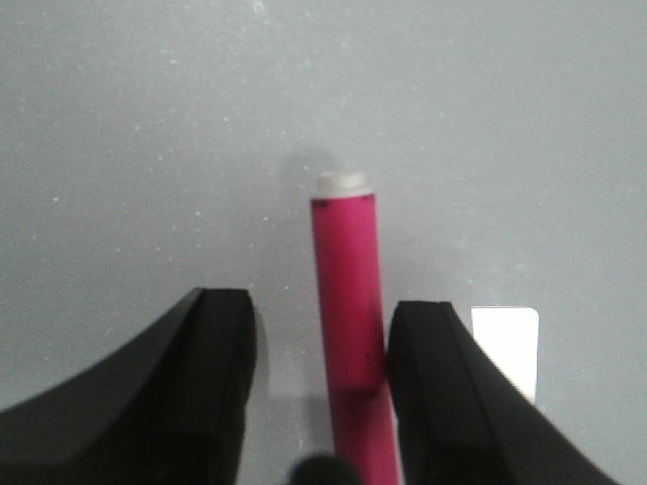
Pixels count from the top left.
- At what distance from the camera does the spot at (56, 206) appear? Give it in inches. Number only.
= 4.7
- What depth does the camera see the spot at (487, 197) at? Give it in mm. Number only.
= 129
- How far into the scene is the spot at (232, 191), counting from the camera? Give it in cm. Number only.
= 12.3
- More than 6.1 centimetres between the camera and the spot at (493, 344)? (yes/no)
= Yes.
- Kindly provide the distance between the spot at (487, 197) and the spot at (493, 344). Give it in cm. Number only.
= 3.9
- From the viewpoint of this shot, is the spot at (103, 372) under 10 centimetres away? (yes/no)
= Yes.
